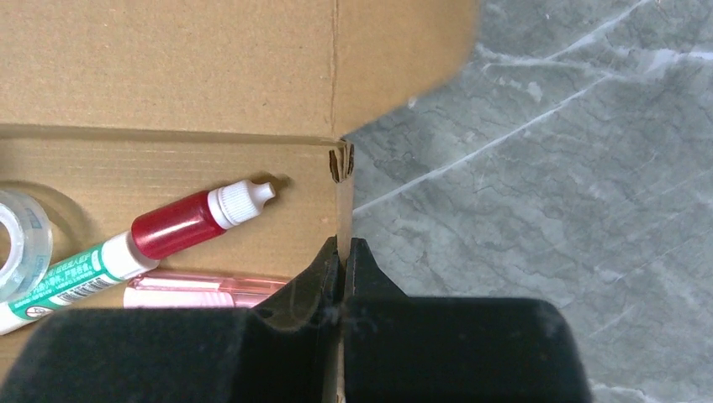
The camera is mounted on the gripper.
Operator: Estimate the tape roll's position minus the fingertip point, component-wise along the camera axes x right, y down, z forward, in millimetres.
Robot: (-135, -12, 0)
